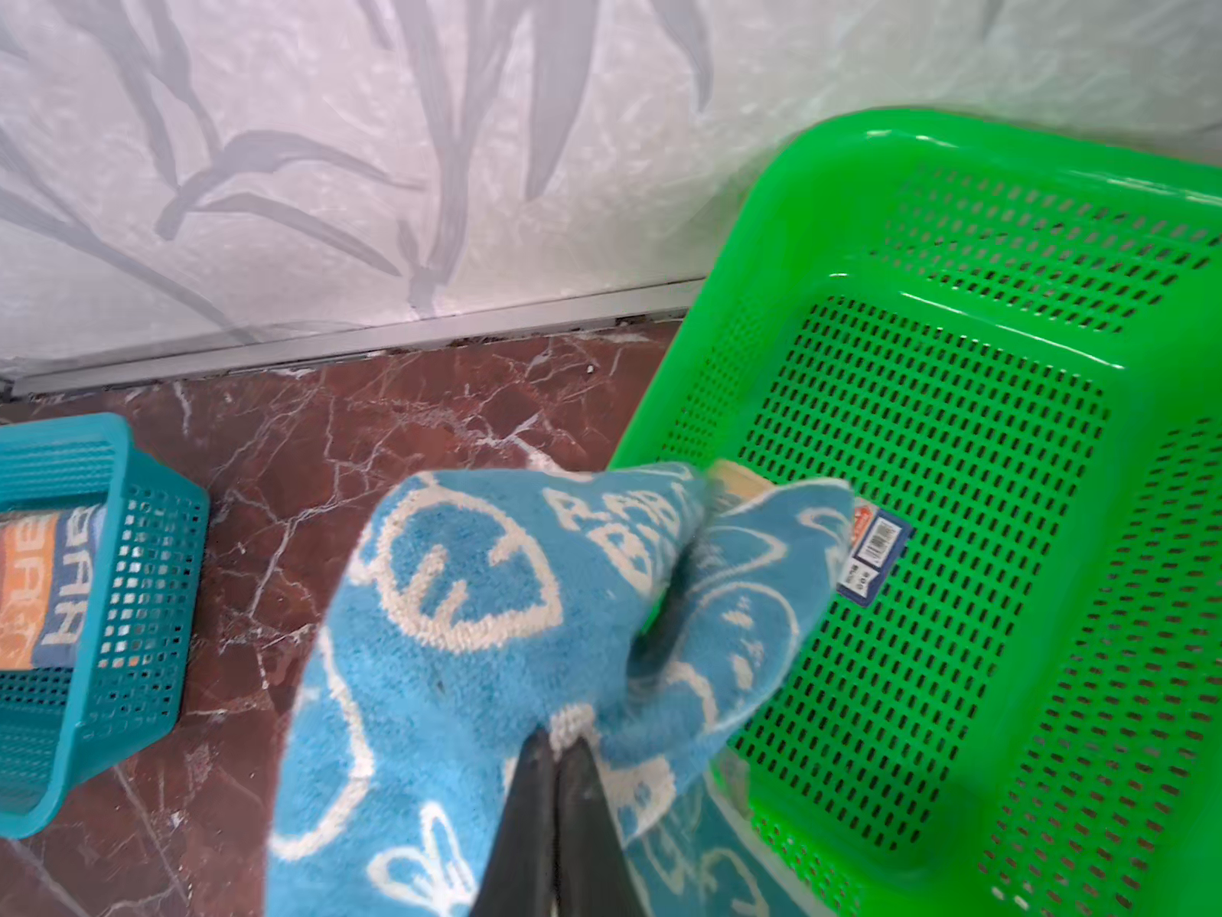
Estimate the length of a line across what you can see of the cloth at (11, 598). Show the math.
Actual size ≈ 14.5 cm
Endpoints: (5, 513), (17, 670)
Apparent size = √((17 − 5)² + (670 − 513)²) = 157 px
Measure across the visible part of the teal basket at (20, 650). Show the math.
Actual size ≈ 27.9 cm
Endpoints: (20, 425), (20, 837)
Apparent size = 837 − 425 = 412 px
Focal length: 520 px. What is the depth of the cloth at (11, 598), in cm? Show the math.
Distance from the camera = focal length × actual size ÷ apparent size = 520 × 14.5 ÷ 157 = 48.0 cm
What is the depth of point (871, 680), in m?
0.297
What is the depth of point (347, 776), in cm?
9.5
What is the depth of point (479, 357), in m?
0.429
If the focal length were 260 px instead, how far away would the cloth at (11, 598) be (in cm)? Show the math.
Distance from the camera = focal length × actual size ÷ apparent size = 260 × 14.5 ÷ 157 = 24.0 cm
